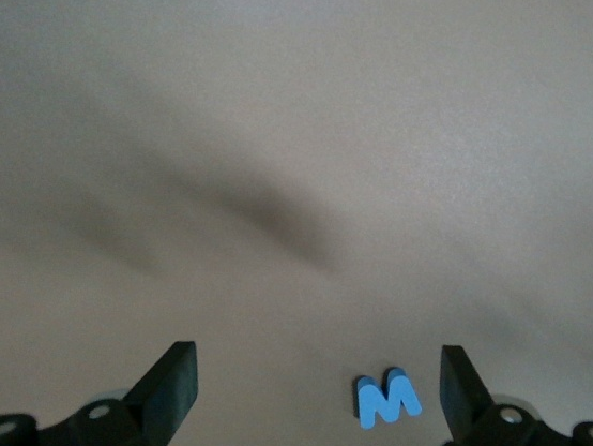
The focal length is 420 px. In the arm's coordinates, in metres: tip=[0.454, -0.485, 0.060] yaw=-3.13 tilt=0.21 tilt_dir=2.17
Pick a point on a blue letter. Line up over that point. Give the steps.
Blue letter: pixel (371, 401)
Going straight down, the gripper lands at: (312, 290)
Offset right in the picture ≈ 0.031 m
Offset up in the picture ≈ -0.071 m
Picture right, in the arm's axes = (cos(yaw), sin(yaw)) = (cos(-3.13), sin(-3.13)) = (-1.000, -0.012)
Picture up, in the arm's axes = (-sin(yaw), cos(yaw)) = (0.012, -1.000)
Move = offset right × picture right + offset up × picture up = 0.031 × (-1.000, -0.012) + (-0.071) × (0.012, -1.000) = (-0.032, 0.071) m
Goal = tip + move = (0.454, -0.485) + (-0.032, 0.071) = (0.422, -0.414) m
Distance to move = √((-0.032)² + 0.071²) = 0.078 m
Already lined up (within 0.02 m)? 0.078 ≥ 0.02, so no
